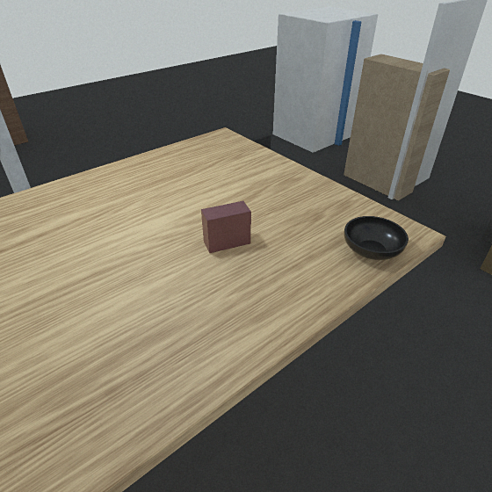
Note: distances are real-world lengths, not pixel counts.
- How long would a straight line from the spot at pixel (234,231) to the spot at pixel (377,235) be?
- about 302 mm
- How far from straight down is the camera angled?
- about 51 degrees
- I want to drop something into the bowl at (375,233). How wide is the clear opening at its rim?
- about 114 mm
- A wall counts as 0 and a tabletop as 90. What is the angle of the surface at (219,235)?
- about 0 degrees
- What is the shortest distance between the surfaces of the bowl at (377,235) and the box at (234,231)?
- about 186 mm
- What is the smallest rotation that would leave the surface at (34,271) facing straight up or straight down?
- about 0 degrees
